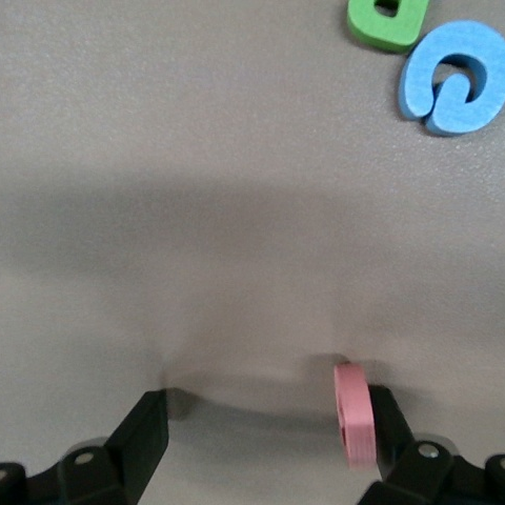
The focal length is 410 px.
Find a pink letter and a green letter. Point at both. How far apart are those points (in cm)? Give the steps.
Pink letter: at (354, 413), depth ≈ 12.1 cm
Green letter: at (386, 21), depth ≈ 11.8 cm
Gap across the image ≈ 11.6 cm
Depth gap = 12.1 - 11.8 = 0.3 cm
Straight-line distance = √(gap across the image² + depth gap²) = √(11.6² + 0.3²) = 11.6 cm
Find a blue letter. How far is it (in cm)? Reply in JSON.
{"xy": [456, 76], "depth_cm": 12.0}
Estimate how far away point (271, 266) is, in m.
0.14
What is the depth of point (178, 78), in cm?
13.0
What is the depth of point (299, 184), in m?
0.14
